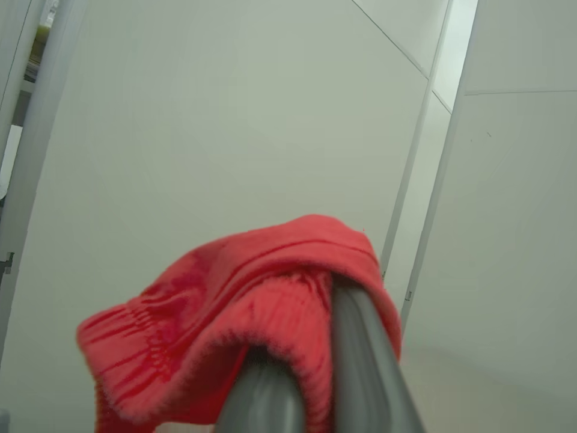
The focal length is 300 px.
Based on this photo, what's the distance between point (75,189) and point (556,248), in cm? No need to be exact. 109
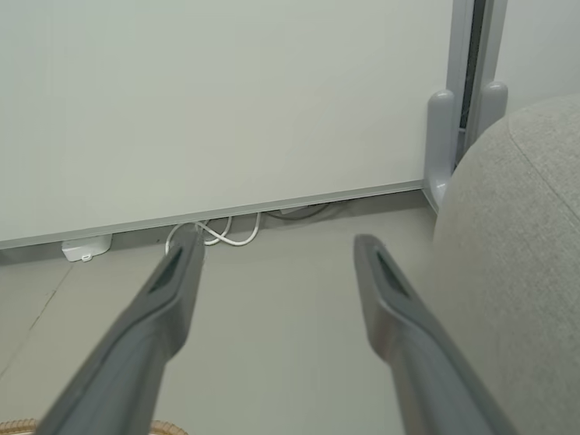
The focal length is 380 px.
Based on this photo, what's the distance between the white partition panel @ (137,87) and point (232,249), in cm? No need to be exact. 33
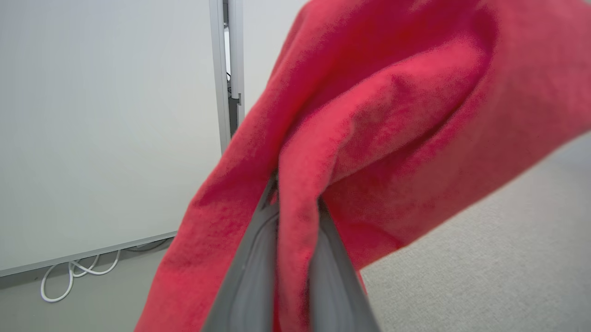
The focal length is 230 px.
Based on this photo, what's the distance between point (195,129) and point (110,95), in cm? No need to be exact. 20
